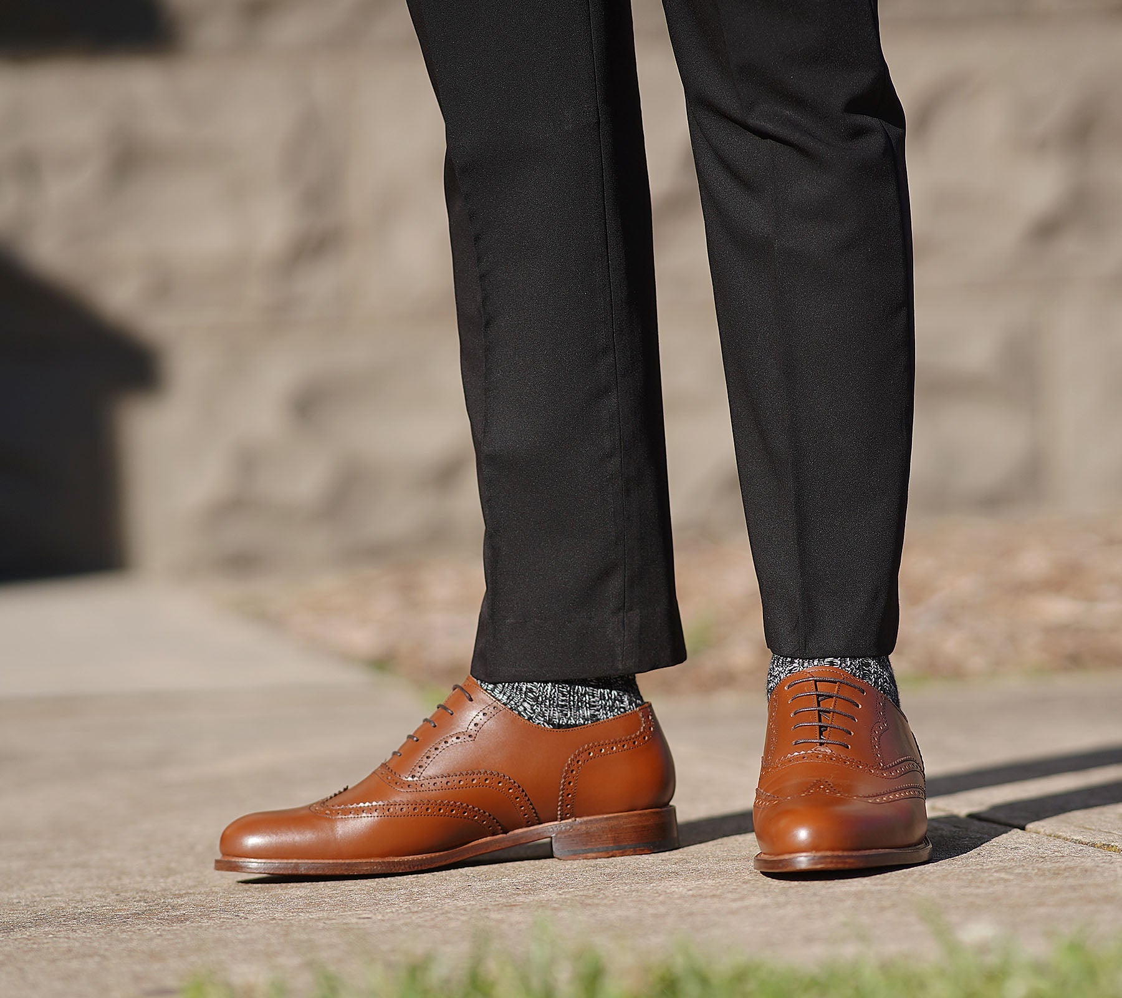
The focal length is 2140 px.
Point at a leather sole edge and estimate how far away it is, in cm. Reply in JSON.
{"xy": [561, 835], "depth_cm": 136.3}
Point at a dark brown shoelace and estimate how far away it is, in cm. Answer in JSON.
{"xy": [439, 708], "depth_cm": 138.3}
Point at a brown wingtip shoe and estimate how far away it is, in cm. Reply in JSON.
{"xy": [477, 796], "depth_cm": 134.9}
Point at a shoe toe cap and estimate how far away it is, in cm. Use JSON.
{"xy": [838, 824], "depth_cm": 122.2}
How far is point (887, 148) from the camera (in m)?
1.285
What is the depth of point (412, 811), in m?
1.335
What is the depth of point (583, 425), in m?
1.339
